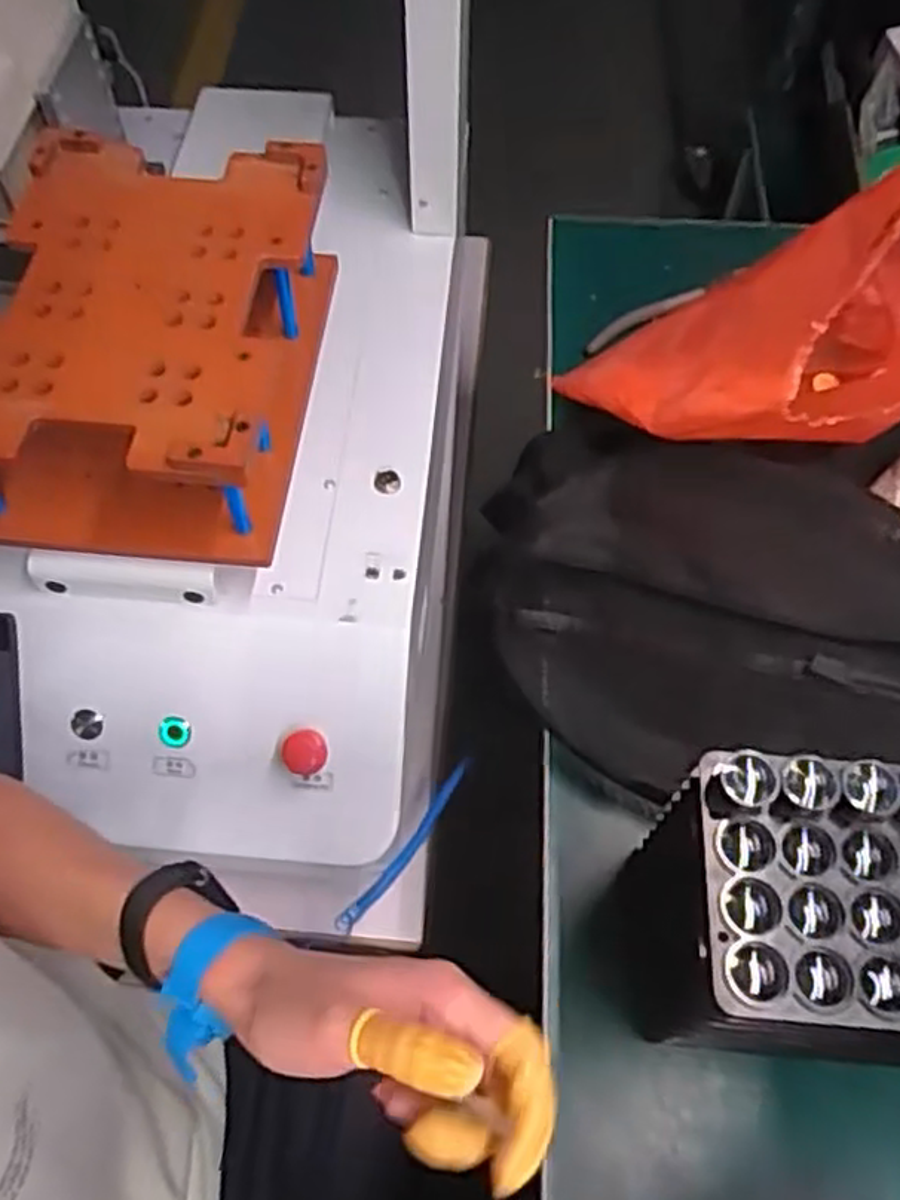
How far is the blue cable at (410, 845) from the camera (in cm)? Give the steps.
Opposite edges: (469, 766), (339, 933)
Actual size ≈ 15.2 cm
Size in pixels = √((469 − 339)² + (933 − 766)²) = 212 px
Focal length ≈ 940 px
Distance from the camera = focal length × actual size / size in pixels = 940 × 15.2 / 212 = 67.4 cm
